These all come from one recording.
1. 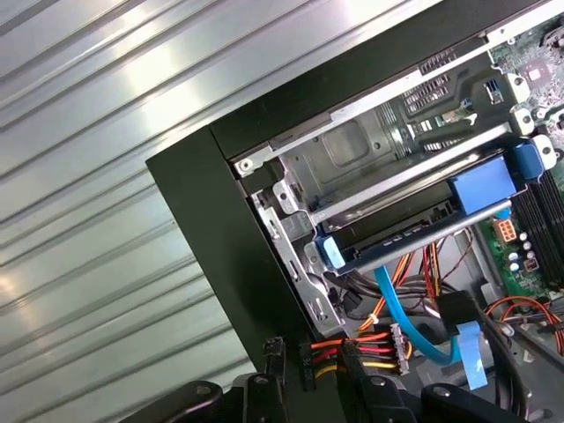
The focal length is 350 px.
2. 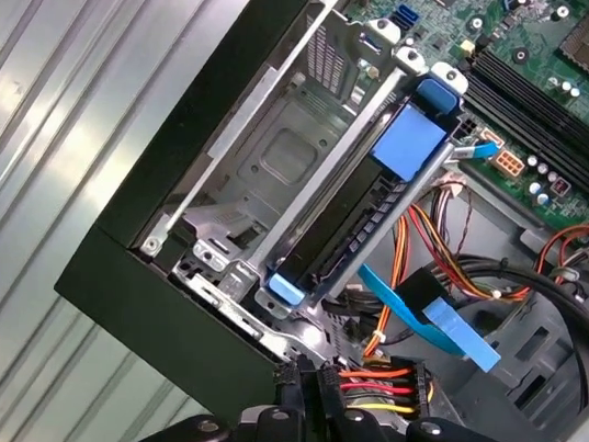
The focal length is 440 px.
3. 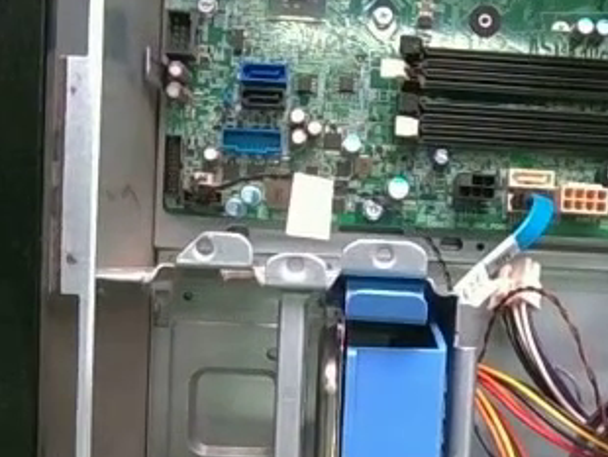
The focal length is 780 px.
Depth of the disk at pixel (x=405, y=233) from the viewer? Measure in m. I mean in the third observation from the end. 0.182
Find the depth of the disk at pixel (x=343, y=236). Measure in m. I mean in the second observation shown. 0.196
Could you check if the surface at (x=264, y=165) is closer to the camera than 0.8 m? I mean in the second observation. Yep.
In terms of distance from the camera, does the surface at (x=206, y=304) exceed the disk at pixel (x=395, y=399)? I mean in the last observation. Yep.
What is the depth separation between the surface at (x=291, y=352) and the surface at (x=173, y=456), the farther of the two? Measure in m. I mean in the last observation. 0.147
